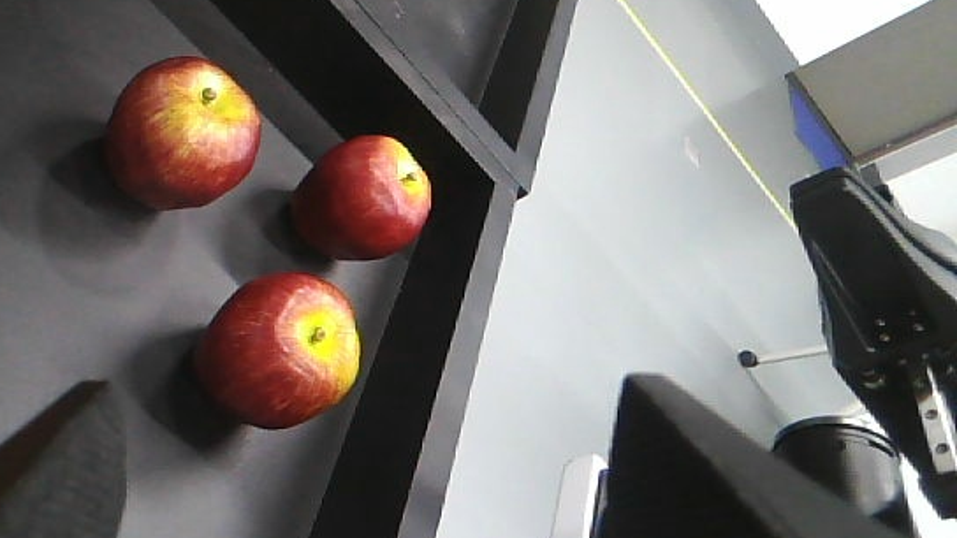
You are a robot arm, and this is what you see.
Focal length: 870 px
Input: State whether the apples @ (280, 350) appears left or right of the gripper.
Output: Left.
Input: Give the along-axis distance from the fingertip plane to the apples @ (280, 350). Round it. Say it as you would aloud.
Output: Twenty-six centimetres.
